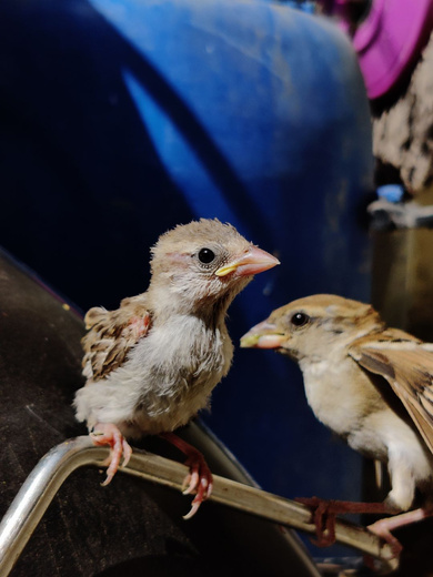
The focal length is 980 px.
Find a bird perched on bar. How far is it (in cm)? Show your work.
Position in the image: (165, 345)
Edges: (106, 483), (219, 221)
Size in pixels = sqrt((219 - 106)^2 + (483 - 221)^2) = 285 px
True size ≈ 7.3 cm
Depth = focal length * true size / size in pixels = 980 * 7.3 / 285 = 25.1 cm
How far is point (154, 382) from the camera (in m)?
0.246
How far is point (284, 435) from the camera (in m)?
0.367
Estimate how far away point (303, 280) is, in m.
0.363
